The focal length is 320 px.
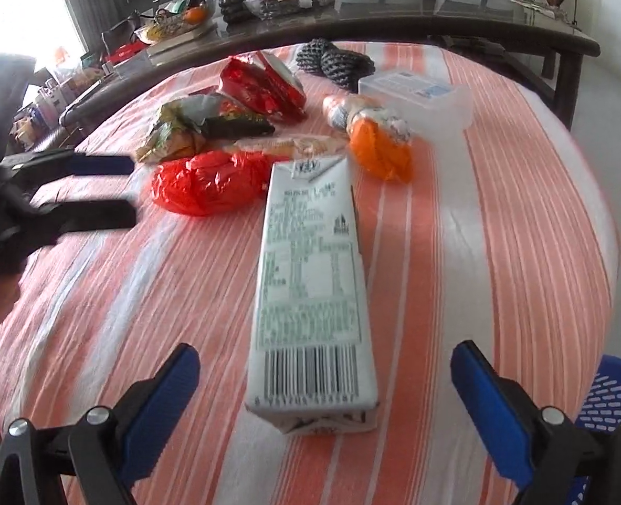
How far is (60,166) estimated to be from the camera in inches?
7.06

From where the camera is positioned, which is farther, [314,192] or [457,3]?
[457,3]

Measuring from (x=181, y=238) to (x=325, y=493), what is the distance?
0.174 metres

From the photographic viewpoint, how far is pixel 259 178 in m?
0.204

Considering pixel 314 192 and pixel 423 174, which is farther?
pixel 423 174

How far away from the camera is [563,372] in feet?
0.345

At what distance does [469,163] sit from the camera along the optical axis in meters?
0.205

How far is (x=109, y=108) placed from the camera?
0.589 metres

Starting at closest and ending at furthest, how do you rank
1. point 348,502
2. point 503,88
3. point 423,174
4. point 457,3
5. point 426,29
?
point 348,502 → point 423,174 → point 503,88 → point 426,29 → point 457,3

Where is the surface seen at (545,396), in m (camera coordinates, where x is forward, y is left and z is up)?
(0.102, -0.102, -0.062)

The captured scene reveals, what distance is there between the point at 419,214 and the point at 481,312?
0.071 metres

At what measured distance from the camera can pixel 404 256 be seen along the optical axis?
0.165m

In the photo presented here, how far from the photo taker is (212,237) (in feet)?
0.658

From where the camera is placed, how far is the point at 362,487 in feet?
0.325

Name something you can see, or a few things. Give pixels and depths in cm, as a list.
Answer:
- striped tablecloth (481, 207): 17.7 cm
- orange-ended wrapper (376, 139): 17.6 cm
- red foil packet (265, 86): 25.0 cm

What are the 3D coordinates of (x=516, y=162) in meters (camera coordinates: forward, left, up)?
(0.199, -0.152, 0.069)

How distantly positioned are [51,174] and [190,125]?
0.409ft

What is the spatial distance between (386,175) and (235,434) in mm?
164
